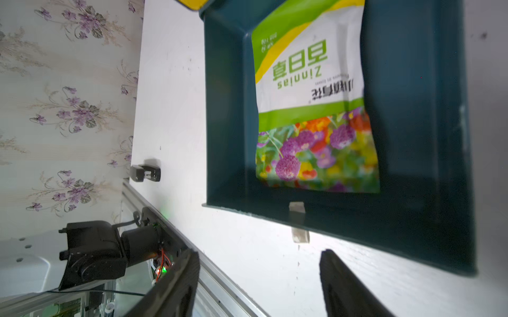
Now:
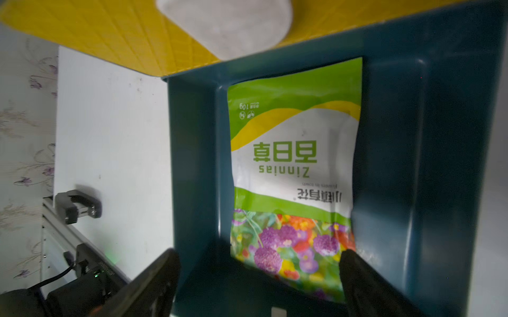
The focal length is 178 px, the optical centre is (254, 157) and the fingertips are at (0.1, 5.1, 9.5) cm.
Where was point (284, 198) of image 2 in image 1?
[300, 104]
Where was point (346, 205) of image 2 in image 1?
[358, 88]
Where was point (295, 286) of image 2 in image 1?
[314, 187]
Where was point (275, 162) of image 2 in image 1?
[290, 73]
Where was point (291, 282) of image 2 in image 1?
[310, 184]
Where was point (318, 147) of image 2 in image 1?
[328, 43]
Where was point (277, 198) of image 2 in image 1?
[294, 107]
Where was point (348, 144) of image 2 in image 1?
[357, 32]
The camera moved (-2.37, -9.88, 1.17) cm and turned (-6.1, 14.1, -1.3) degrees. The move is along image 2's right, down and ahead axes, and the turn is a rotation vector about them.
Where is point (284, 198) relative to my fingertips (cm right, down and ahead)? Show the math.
Match in image 1: (300, 104)
Lens distortion: small
Corrected for the turn = (300, 104) rotated by (6.1, -14.1, 1.3) degrees = (257, 85)
Parallax in y = 85 - 198 = -113 px
Pixels from centre = 85 - 157 = -72 px
Depth = (focal length * move down - pixels from centre * move ahead) / parallax = (178 * (-9.88) - (-72) * 1.17) / (-113) = (-1758.64 - (-84.24)) / (-113) = -1674.4 / (-113) = 14.8 cm
Right of the camera: about 2.5 cm
Down from the camera: about 3.1 cm
From the fingertips = (right, down, depth) - fingertips = (2.5, 3.1, 14.8) - (0.1, 5.1, 9.5) = (2.4, -2.0, 5.3) cm
If I closed now, would that point be between the fingertips? no
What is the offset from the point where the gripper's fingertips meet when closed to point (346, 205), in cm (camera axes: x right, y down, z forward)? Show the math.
Match in image 1: (358, 88)
Lens distortion: small
Corrected for the turn = (358, 88) rotated by (6.1, -14.1, 1.3) degrees = (310, 76)
Parallax in y = 76 - 205 = -129 px
Pixels from centre = 76 - 157 = -81 px
Depth = (focal length * move down - pixels from centre * move ahead) / parallax = (178 * (-9.88) - (-81) * 1.17) / (-129) = (-1758.64 - (-94.77)) / (-129) = -1663.87 / (-129) = 12.9 cm
Right of the camera: about 6.6 cm
Down from the camera: about 3.2 cm
From the fingertips = (right, down, depth) - fingertips = (6.6, 3.2, 12.9) - (0.1, 5.1, 9.5) = (6.5, -1.9, 3.4) cm
If I closed now, would that point be between the fingertips? no
